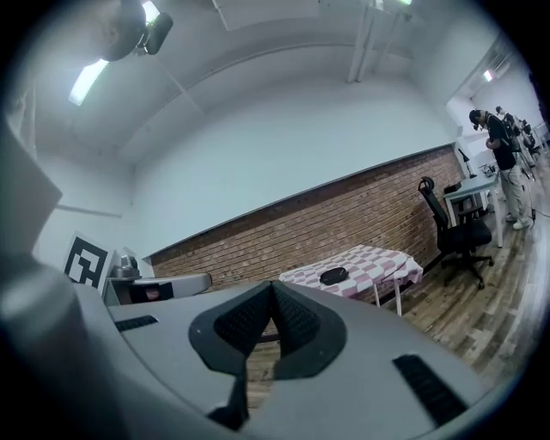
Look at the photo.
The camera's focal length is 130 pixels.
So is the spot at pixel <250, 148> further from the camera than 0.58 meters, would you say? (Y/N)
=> Y
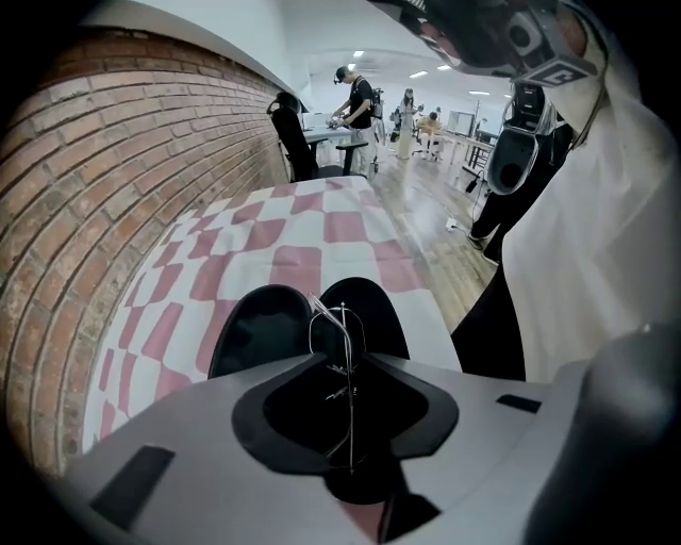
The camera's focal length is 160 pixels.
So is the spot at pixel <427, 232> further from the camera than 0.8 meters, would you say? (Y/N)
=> Y
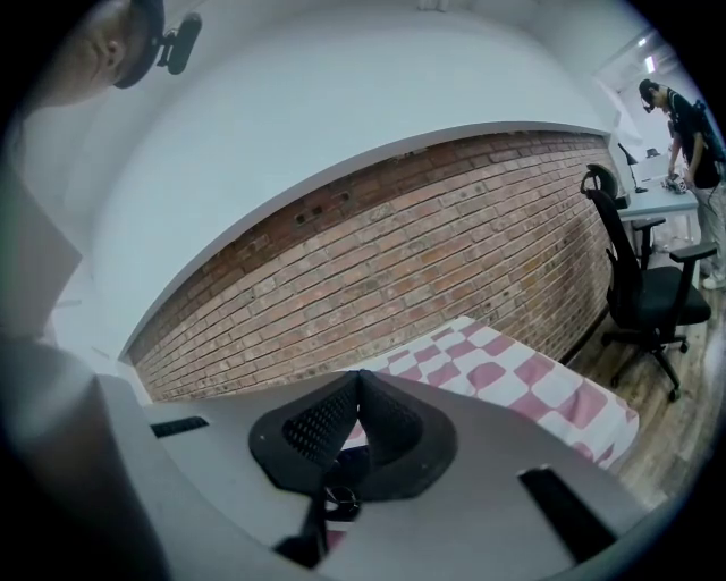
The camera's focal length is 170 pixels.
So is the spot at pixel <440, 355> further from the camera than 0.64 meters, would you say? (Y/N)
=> N
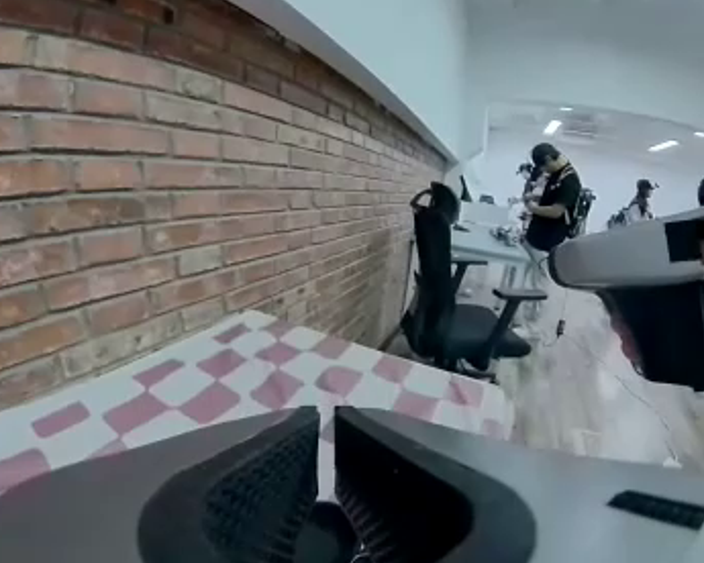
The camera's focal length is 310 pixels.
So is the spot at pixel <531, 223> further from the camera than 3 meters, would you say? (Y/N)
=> N
